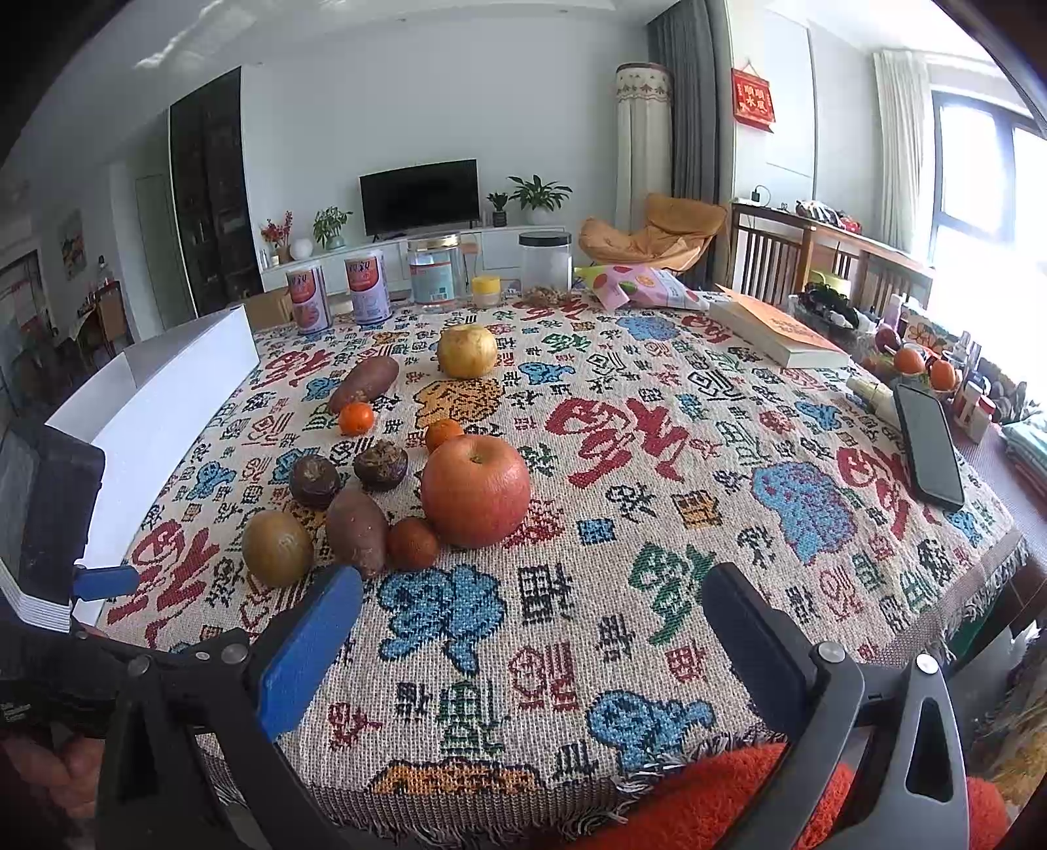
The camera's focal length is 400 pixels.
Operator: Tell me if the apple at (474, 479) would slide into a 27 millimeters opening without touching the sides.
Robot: No
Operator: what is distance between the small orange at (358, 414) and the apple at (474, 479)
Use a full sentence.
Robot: The distance separating the small orange at (358, 414) and the apple at (474, 479) is roughly 175 millimeters.
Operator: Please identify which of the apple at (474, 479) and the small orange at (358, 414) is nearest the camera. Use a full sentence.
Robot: From the camera's viewpoint, the closer of the apple at (474, 479) and the small orange at (358, 414) is the apple.
